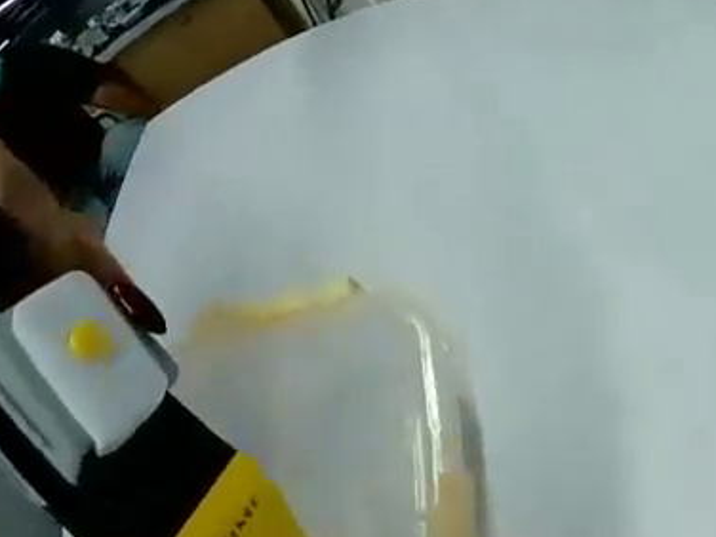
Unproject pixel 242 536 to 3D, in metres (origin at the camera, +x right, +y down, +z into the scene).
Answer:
(-0.021, 0.049, 0.060)

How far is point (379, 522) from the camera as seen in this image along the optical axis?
0.146 meters

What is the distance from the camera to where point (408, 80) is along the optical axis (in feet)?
0.966

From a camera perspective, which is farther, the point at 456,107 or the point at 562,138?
the point at 456,107

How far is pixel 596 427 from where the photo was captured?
136 mm

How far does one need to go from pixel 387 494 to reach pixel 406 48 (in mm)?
345

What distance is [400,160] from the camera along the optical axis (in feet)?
0.817

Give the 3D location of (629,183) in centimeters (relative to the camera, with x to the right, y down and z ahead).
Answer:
(15.1, -5.7, 18.6)

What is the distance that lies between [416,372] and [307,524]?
3.46 inches

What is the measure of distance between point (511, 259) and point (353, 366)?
0.095 meters

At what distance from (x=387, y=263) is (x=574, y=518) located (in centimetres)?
15.3

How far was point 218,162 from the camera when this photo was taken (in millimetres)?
333

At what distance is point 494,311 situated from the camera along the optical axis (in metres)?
0.179

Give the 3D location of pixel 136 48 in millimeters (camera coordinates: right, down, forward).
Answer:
(-940, -1073, 1431)

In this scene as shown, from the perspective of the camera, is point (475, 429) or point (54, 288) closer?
point (54, 288)

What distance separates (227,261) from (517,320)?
0.607 ft

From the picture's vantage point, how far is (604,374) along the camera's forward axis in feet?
0.479

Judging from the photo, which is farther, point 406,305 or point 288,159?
point 288,159

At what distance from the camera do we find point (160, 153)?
40.3 centimetres

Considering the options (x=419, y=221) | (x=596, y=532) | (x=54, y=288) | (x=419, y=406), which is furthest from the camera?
(x=419, y=221)

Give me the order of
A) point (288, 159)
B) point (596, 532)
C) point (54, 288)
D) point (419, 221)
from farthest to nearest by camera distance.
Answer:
point (288, 159), point (419, 221), point (596, 532), point (54, 288)

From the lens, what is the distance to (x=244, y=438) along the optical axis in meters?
0.190

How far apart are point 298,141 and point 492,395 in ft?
0.758
